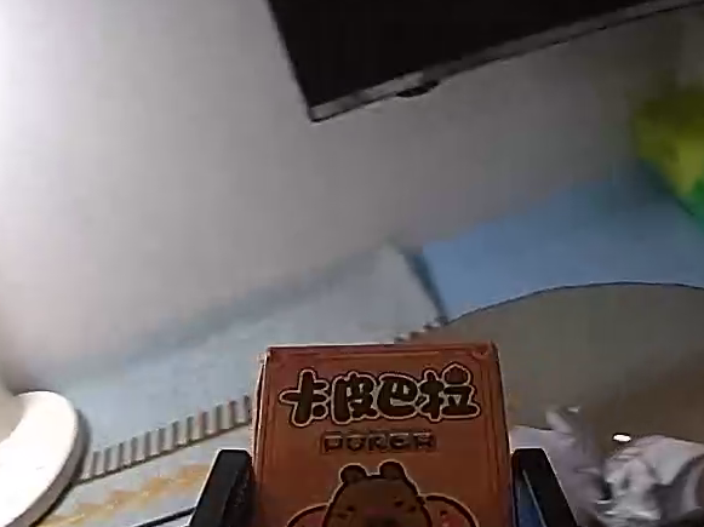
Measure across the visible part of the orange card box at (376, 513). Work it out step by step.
Physical size ≈ 3.8 cm
Edge pixels: (253, 516), (511, 510)
Size in pixels = √((511 - 253)² + (516 - 510)²) = 258 px
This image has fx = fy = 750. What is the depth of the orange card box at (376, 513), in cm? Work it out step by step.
Distance from the camera = focal length × physical size / size in pixels = 750 × 3.8 / 258 = 11.0 cm
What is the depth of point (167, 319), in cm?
55.7
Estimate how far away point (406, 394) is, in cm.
11.6
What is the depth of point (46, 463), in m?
0.46
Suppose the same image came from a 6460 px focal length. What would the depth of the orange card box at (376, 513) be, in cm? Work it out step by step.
Distance from the camera = focal length × physical size / size in pixels = 6460 × 3.8 / 258 = 95.1 cm
